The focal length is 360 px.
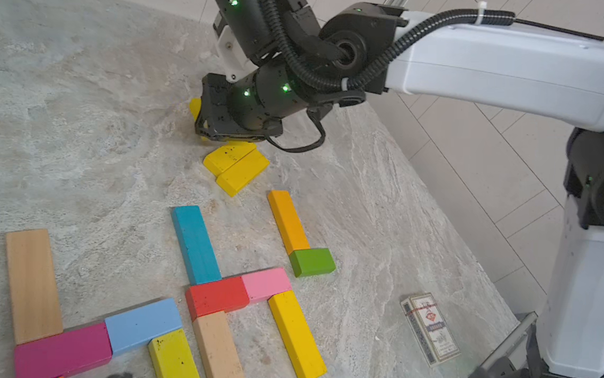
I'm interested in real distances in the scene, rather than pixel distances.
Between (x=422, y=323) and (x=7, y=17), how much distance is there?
65.4 centimetres

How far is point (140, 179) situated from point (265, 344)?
8.63 inches

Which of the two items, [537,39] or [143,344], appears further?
[143,344]

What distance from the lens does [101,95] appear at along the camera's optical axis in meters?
0.440

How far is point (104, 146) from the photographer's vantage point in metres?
0.402

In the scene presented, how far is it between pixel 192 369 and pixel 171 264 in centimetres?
10.2

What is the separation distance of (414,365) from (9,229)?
473 millimetres

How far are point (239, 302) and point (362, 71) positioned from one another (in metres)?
0.247

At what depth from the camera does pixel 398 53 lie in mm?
293

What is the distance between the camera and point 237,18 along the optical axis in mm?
335

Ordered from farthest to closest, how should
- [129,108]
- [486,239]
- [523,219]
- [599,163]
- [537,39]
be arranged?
1. [486,239]
2. [523,219]
3. [129,108]
4. [599,163]
5. [537,39]

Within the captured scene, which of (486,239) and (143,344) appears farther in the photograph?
(486,239)

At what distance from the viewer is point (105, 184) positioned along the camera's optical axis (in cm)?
37.6

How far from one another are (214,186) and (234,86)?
0.123m

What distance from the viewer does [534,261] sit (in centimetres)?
73.0

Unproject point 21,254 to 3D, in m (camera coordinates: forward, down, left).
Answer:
(0.287, 0.049, 0.225)

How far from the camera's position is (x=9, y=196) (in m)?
0.318

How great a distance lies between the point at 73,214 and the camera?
1.118 feet

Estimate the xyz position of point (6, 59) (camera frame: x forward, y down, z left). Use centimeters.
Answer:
(39.5, -13.6, 32.9)

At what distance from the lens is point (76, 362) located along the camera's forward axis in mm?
268

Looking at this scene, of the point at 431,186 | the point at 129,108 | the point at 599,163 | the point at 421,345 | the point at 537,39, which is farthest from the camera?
the point at 431,186

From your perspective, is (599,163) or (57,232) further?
(57,232)

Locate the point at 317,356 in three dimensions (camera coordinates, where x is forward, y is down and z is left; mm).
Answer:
(390, 171, -17)
